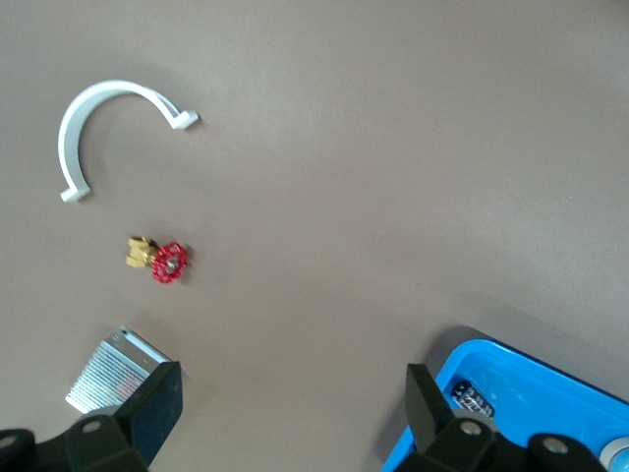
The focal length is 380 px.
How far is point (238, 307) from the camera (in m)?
0.495
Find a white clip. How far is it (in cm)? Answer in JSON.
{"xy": [76, 124], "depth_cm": 46.5}
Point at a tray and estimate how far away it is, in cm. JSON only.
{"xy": [549, 392], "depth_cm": 46.4}
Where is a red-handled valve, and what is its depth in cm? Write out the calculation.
Position in the image: (162, 262)
Edges: (158, 280), (179, 244)
Size in pixels = sqrt((179 - 158)**2 + (280 - 244)**2) = 42 px
True size ~ 4.9 cm
Distance from the camera = focal length * true size / size in pixels = 380 * 4.9 / 42 = 44.3 cm
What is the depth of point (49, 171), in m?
0.492
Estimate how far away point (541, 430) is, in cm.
47.4
